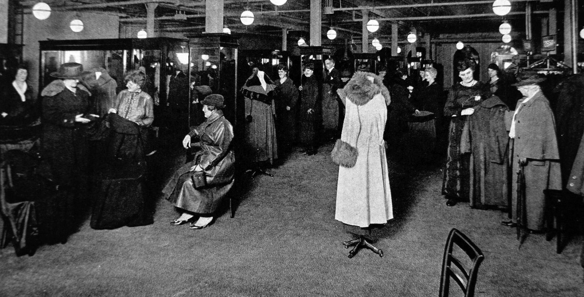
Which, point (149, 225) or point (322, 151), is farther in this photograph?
point (322, 151)

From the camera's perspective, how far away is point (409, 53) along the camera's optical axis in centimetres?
1226

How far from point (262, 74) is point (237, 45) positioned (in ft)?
4.02

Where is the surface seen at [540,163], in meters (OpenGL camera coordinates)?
(2.60, -0.16, -4.13)

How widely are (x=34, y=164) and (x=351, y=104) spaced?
273 centimetres

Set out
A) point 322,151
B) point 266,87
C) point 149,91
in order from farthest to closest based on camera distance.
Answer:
1. point 322,151
2. point 266,87
3. point 149,91

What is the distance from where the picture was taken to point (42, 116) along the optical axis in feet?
8.84

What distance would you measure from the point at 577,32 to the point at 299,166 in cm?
502

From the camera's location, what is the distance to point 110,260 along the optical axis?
11.6ft

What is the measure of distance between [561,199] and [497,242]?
0.77 meters

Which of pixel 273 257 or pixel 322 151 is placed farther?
pixel 322 151

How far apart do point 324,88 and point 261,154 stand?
8.71ft

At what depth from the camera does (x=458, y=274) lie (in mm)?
3387

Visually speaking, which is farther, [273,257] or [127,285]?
[273,257]

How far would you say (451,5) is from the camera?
45.7 feet

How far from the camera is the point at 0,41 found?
2.17m

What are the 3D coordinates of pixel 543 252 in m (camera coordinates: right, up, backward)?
(2.53, -1.05, -3.96)

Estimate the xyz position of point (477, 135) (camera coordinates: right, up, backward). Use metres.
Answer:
(2.42, 0.18, -5.12)

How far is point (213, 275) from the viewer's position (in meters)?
3.32

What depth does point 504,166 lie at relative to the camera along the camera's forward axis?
5.04 metres

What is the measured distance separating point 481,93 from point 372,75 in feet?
7.53

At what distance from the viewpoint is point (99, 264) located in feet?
11.3

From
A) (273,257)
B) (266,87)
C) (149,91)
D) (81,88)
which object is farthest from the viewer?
(266,87)
